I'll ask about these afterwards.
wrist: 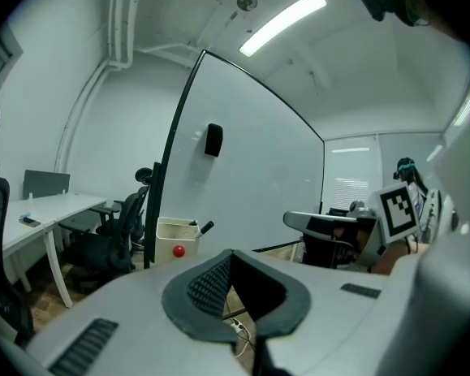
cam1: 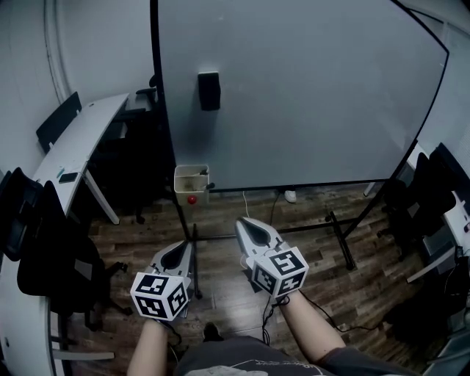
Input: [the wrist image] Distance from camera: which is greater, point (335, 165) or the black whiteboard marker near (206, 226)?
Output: Point (335, 165).
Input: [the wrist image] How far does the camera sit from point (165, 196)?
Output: 349 millimeters.
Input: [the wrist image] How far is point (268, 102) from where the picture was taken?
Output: 584 millimeters.
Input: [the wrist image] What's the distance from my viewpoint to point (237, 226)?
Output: 496 millimeters.
